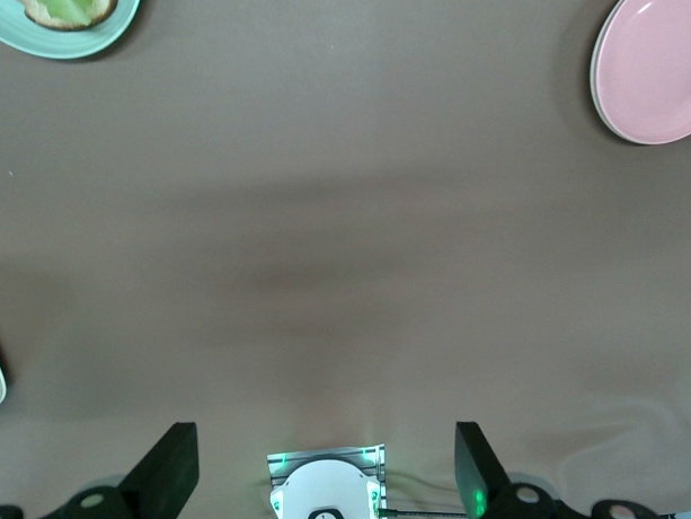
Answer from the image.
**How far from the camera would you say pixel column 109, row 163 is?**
about 20.8 inches

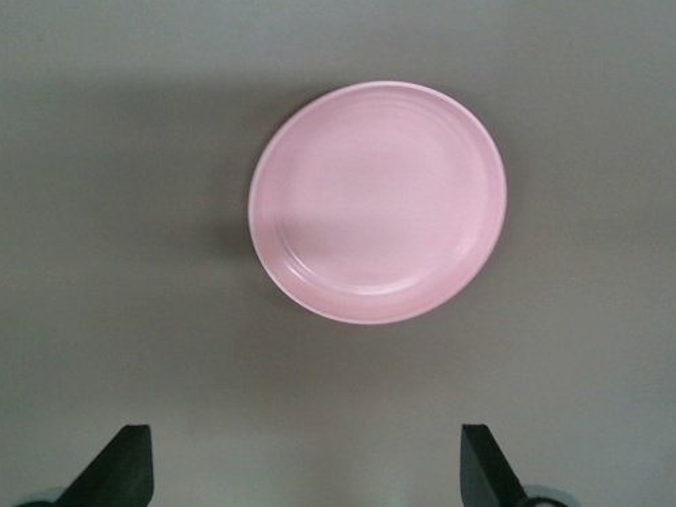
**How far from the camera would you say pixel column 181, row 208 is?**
about 15.9 inches

